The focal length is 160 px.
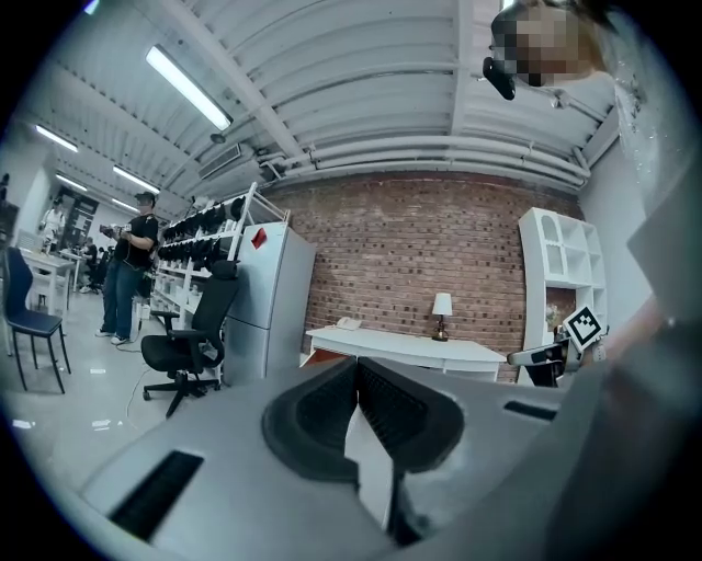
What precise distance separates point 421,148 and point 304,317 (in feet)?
7.047

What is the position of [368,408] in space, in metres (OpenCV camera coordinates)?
(0.010, 0.085, 0.090)

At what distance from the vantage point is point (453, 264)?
1.363 meters

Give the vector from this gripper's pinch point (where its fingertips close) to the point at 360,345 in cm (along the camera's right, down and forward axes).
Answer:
(3.4, 33.9, 79.0)

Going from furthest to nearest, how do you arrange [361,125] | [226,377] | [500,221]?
[361,125] → [500,221] → [226,377]

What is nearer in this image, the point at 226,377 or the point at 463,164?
the point at 226,377

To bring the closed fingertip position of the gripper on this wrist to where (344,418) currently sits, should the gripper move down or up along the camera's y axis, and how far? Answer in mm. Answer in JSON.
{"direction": "down", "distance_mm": 34}

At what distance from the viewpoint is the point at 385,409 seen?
74 millimetres

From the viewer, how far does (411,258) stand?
1.489m

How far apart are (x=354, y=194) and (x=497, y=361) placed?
1969mm

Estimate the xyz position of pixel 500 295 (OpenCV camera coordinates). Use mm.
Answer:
(1322, 163, 1183)

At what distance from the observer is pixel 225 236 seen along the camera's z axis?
4.420ft

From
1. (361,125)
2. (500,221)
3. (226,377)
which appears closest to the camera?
(226,377)

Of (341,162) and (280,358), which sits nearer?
(280,358)

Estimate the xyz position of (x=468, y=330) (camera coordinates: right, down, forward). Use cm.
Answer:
(100.3, 46.2, 122.1)

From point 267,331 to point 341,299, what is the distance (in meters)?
0.747

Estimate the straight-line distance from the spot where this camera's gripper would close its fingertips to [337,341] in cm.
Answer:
90.3

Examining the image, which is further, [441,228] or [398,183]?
[398,183]

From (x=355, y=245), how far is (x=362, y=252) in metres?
0.104

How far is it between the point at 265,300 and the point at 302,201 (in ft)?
4.839

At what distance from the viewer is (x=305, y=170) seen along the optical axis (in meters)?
1.782

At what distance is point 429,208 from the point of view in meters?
1.522

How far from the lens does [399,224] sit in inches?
62.31

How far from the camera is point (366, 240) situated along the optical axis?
5.406 ft

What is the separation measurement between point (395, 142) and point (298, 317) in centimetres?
192.3

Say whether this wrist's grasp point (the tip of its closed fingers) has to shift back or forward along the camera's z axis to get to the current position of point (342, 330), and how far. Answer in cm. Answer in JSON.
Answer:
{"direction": "forward", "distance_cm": 115.9}

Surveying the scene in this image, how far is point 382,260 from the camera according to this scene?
1.565m
